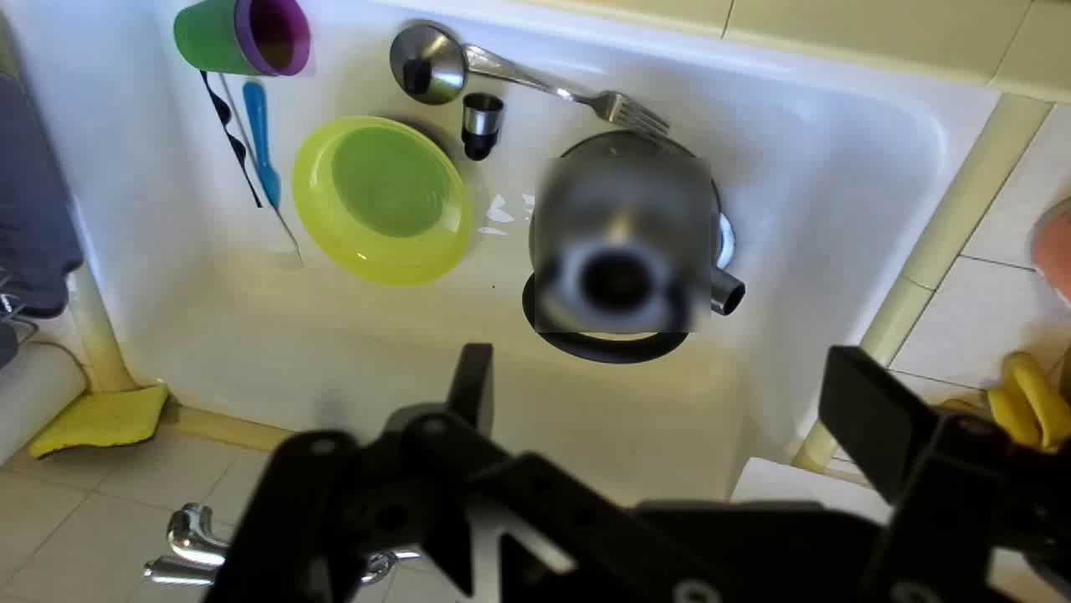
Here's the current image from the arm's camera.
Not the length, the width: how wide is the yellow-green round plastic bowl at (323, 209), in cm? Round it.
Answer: Width-wise, the yellow-green round plastic bowl at (323, 209) comes in at 19cm.
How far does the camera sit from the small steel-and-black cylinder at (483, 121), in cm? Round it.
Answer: Along the camera's viewing axis, the small steel-and-black cylinder at (483, 121) is 57cm out.
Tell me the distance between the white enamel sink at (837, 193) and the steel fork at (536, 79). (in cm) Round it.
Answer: Between the white enamel sink at (837, 193) and the steel fork at (536, 79), the distance is 28cm.
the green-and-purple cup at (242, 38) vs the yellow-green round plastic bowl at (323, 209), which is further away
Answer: When the green-and-purple cup at (242, 38) and the yellow-green round plastic bowl at (323, 209) are compared by camera distance, the farther is the yellow-green round plastic bowl.
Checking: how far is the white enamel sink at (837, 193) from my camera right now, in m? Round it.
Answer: The depth of the white enamel sink at (837, 193) is 0.52m.
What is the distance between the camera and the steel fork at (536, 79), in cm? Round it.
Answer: Seen from the camera, the steel fork at (536, 79) lies at a depth of 55cm.
